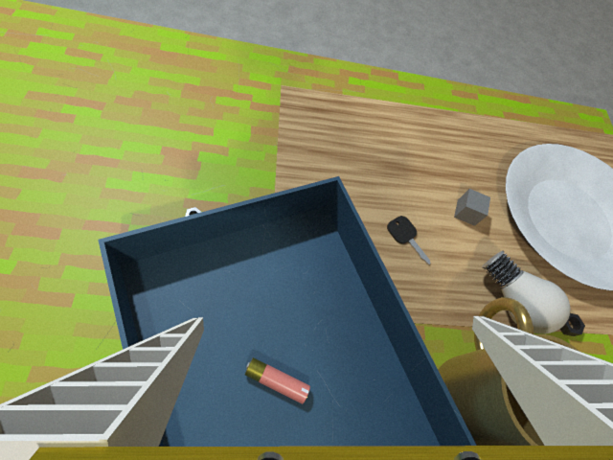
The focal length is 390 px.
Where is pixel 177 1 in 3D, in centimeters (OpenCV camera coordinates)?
(-57.2, -101.5, 171.7)

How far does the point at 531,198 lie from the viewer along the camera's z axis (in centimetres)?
43.7

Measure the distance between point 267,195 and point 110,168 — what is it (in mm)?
161

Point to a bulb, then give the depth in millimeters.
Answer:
(531,293), 339 millimeters

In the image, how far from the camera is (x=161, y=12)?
166.7 cm

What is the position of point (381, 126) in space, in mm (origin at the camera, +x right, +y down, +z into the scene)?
(88, -121, 451)

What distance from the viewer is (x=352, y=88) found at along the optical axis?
0.471 m

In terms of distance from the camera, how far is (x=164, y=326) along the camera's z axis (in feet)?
1.015

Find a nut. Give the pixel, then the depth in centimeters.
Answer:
(575, 324), 37.6 centimeters

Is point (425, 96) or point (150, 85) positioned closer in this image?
point (150, 85)

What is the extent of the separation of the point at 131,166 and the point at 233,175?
9.6cm

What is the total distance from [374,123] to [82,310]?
35.0 centimetres

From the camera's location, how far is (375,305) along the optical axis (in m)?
0.343

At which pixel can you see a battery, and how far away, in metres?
(277, 380), 0.293 metres

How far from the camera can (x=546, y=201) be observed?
0.440m

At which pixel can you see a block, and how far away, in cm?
(472,207), 39.2 cm

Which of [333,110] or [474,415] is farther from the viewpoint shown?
[333,110]

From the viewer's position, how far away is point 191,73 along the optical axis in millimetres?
435

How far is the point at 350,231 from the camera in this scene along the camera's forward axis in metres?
0.349

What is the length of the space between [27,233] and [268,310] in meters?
0.213

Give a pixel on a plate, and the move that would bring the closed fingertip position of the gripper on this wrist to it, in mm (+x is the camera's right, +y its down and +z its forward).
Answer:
[565,210], offset (283, -55, 302)

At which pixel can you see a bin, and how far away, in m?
[287, 316], 0.330 m

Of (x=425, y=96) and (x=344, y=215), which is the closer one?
(x=344, y=215)
